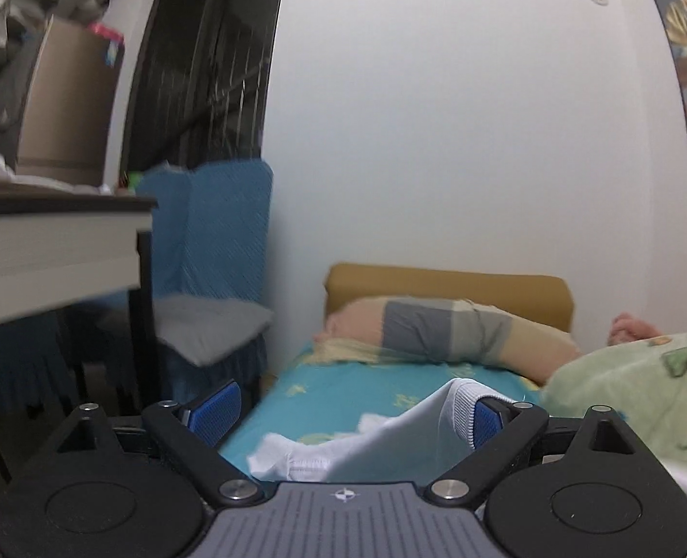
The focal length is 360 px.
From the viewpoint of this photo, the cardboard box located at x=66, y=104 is 121.9cm away.
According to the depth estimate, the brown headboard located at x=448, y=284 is 110.5cm from the camera.
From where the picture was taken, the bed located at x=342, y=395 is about 64.4cm away.
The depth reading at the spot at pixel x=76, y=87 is 123.5cm.
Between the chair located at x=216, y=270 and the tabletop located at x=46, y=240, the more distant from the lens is the chair.
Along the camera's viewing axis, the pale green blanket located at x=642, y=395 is 37.7cm out.
